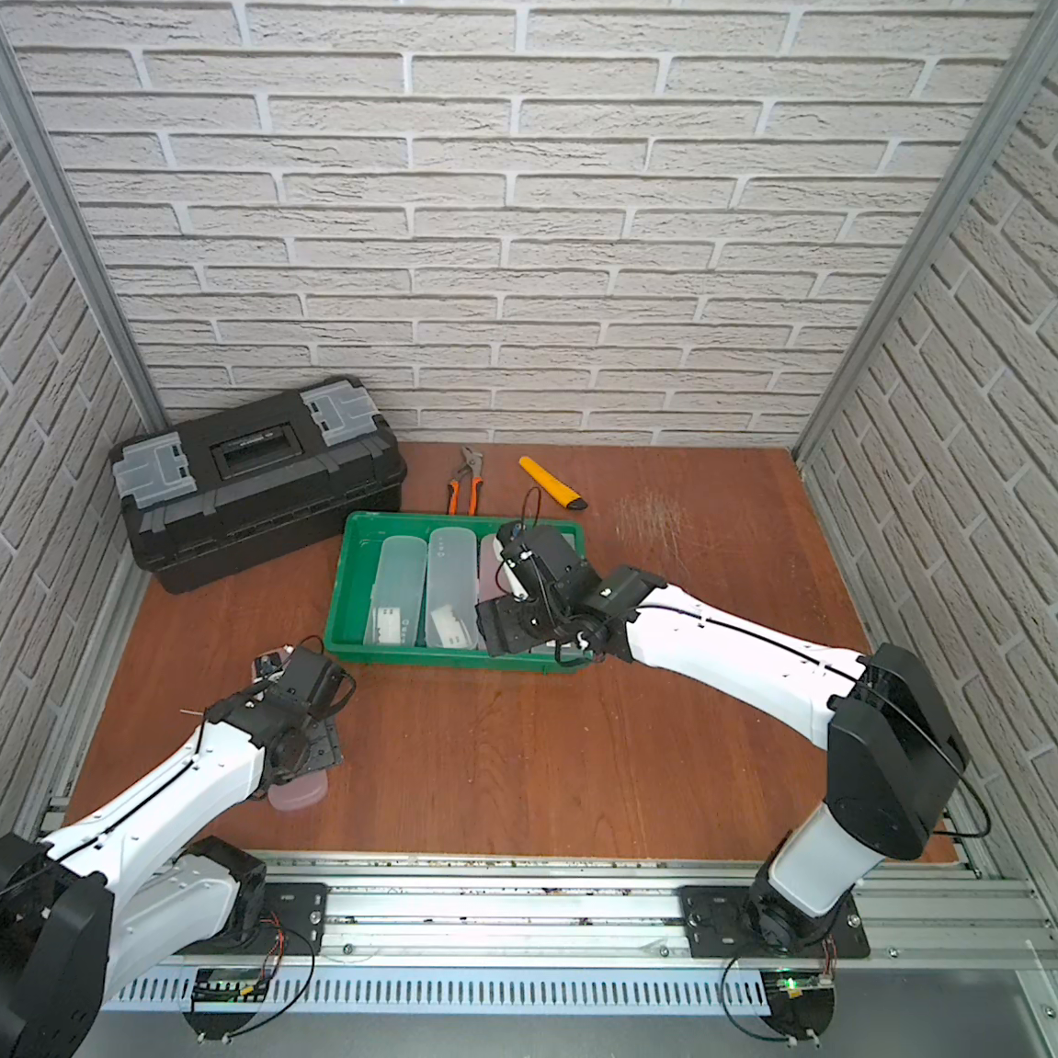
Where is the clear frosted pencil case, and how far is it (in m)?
(392, 619), 0.980 m
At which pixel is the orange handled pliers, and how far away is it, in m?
(474, 460), 1.205 m
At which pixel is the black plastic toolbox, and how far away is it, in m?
(196, 496), 0.928 m
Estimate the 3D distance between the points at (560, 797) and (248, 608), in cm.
53.3
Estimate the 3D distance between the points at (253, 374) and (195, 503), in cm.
31.5
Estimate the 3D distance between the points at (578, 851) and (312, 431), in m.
0.679
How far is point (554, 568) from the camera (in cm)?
66.2
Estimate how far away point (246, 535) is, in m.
0.977
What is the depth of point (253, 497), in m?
0.949
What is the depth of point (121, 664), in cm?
96.1
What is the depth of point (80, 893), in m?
0.417
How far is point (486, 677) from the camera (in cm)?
94.8
